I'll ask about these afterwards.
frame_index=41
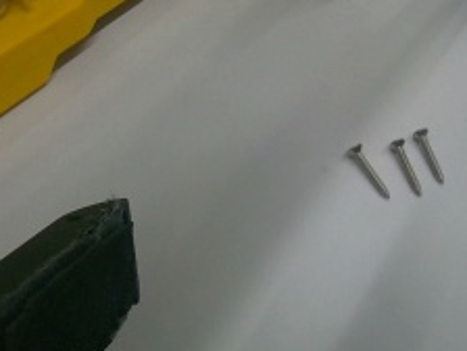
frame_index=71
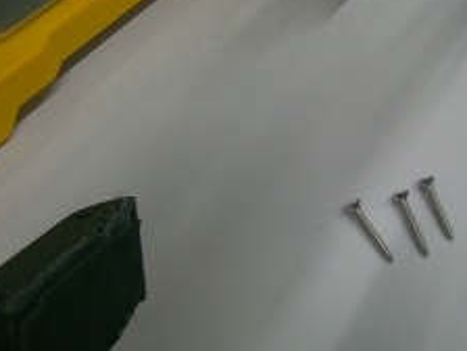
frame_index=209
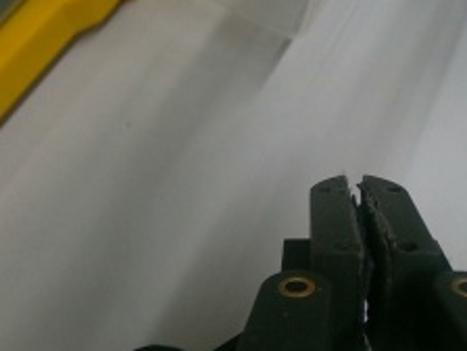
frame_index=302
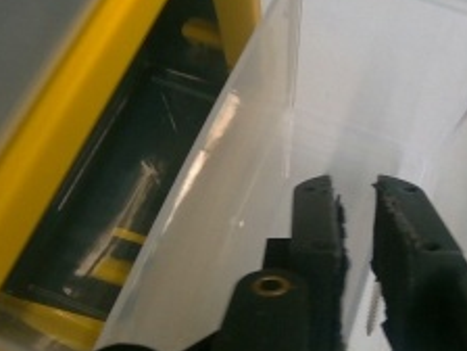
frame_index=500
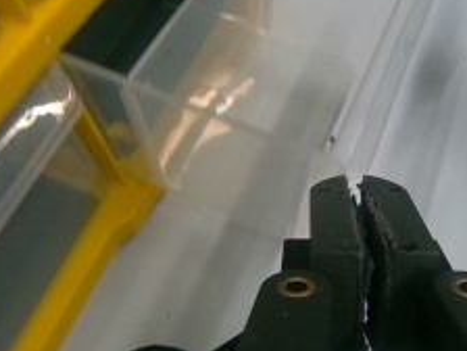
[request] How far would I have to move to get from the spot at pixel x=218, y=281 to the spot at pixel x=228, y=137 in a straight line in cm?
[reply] 10.0
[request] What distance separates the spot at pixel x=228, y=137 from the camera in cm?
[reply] 14.7
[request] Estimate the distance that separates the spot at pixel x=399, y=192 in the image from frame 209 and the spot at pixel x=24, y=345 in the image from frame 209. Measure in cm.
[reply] 12.1
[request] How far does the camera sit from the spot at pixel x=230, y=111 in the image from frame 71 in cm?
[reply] 19.2
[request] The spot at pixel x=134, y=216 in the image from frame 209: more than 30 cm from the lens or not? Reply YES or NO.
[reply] NO
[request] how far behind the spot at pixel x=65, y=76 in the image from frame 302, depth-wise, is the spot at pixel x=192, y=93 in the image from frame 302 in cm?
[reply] 11.6
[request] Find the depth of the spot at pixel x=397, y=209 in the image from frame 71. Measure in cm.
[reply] 16.3
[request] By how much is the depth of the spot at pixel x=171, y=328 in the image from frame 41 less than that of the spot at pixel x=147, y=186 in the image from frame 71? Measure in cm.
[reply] 2.7
